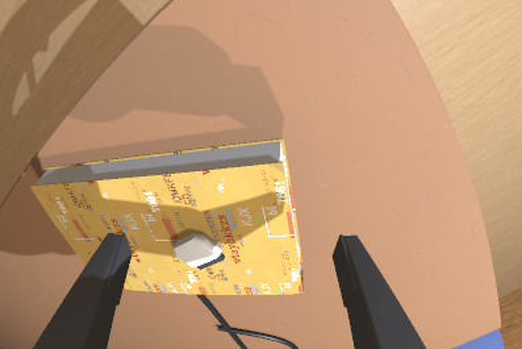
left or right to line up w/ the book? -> Left.
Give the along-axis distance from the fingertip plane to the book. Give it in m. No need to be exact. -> 0.05 meters.
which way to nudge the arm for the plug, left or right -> Left.
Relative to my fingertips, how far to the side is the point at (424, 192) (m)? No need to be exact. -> Right 0.13 meters.
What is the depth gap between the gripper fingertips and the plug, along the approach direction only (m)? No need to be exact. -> 0.04 meters.
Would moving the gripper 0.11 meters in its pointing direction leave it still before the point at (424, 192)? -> No.
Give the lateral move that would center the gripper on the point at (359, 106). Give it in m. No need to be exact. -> Right 0.07 meters.
